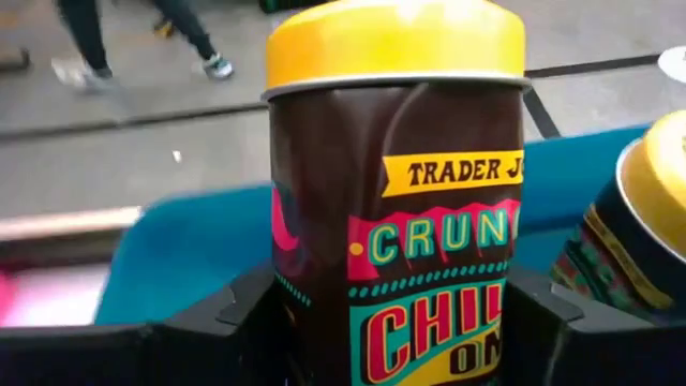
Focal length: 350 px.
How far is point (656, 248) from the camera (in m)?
0.081
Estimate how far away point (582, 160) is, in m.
0.158
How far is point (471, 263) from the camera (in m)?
0.064
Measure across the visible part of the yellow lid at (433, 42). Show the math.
Real size ≈ 5.0 cm
Opposite edges: (265, 52), (525, 37)
Size in pixels = √((525 - 265)² + (52 - 37)²) = 260 px
